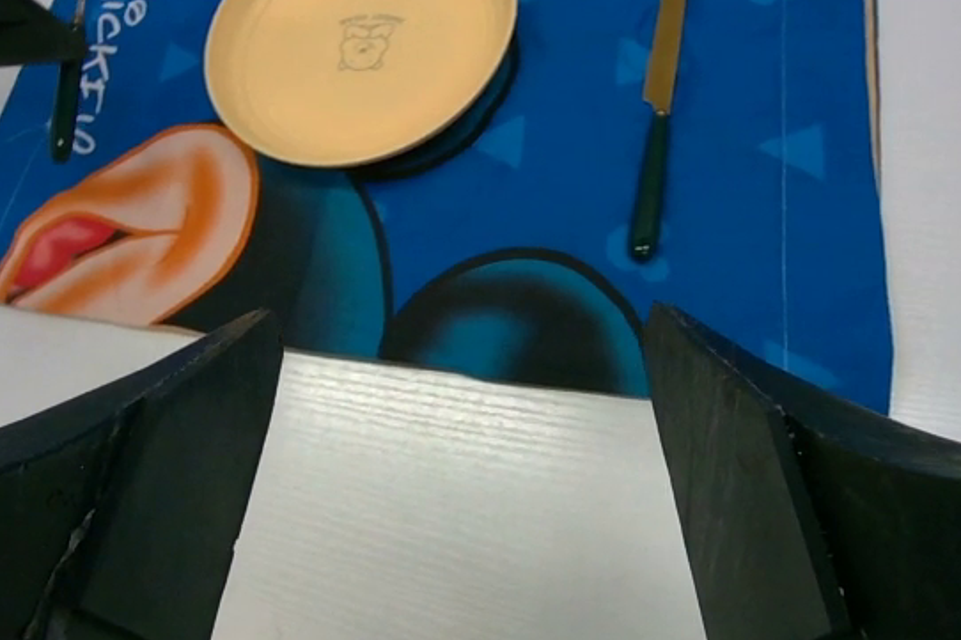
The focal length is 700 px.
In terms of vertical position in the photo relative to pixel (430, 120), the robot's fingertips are further down.
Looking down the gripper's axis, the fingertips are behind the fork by 24.3 centimetres.
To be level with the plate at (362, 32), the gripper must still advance 30.4 centimetres.
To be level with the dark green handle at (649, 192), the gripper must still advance 16.4 centimetres.
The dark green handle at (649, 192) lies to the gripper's right.
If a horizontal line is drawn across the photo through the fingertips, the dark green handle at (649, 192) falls above it.
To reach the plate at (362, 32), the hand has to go left.
